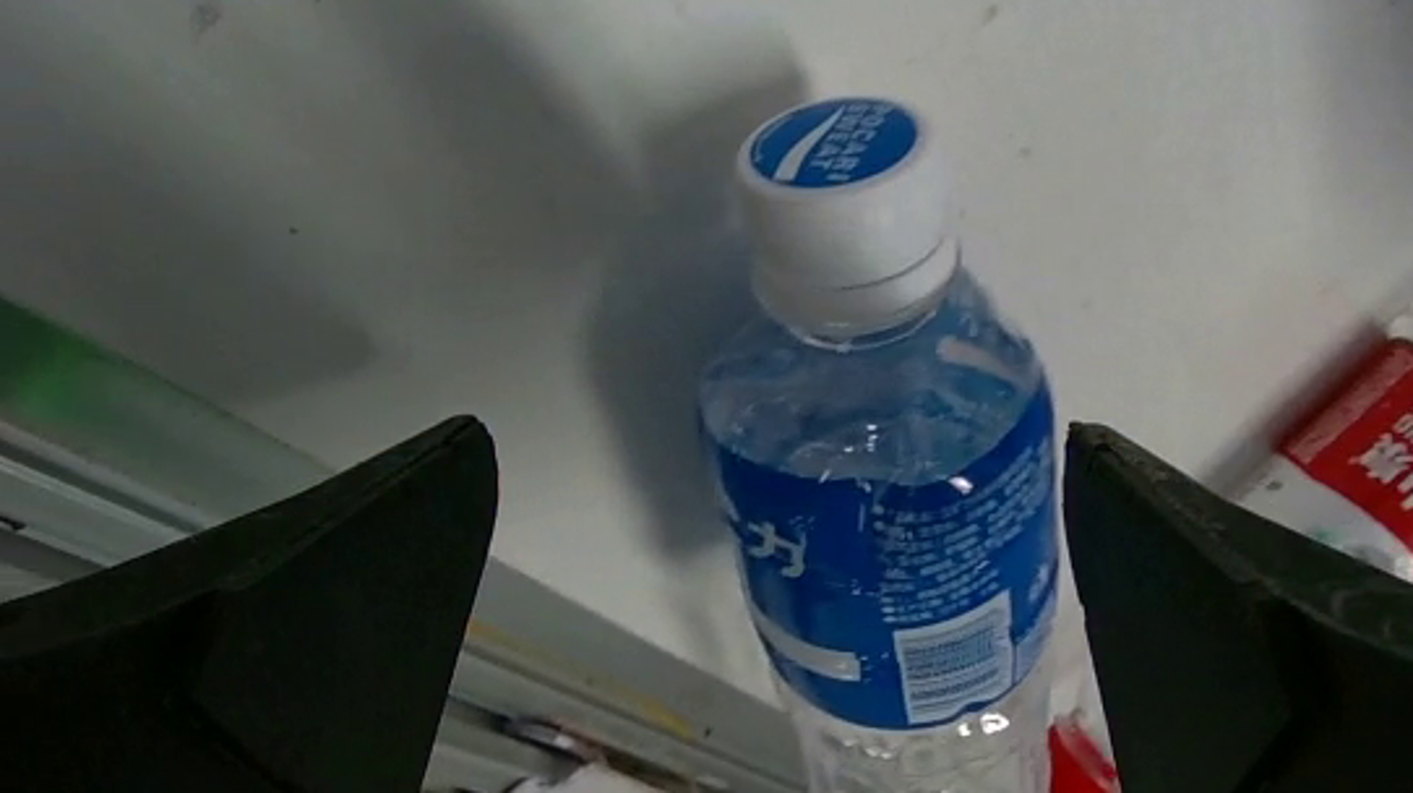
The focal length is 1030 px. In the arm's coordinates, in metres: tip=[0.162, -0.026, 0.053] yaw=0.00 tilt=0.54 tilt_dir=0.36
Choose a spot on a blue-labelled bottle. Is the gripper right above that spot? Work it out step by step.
Blue-labelled bottle: at (874, 416)
Spot straight below the gripper: (659, 280)
Offset right in the picture ≈ 0.017 m
Offset up in the picture ≈ -0.004 m
Picture right, in the arm's axes = (cos(yaw), sin(yaw)) = (cos(0.00), sin(0.00)) = (1.000, 0.000)
Picture up, in the arm's axes = (-sin(yaw), cos(yaw)) = (0.000, 1.000)
Move = offset right * picture right + offset up * picture up = 0.017 * (1.000, 0.000) + (-0.004) * (0.000, 1.000) = (0.017, -0.004) m
Goal = tip + move = (0.162, -0.026) + (0.017, -0.004) = (0.179, -0.030) m
Distance to move = sqrt(0.017^2 + (-0.004)^2) = 0.017 m
Lined up (within 0.02 m)? 0.017 < 0.02, so yes
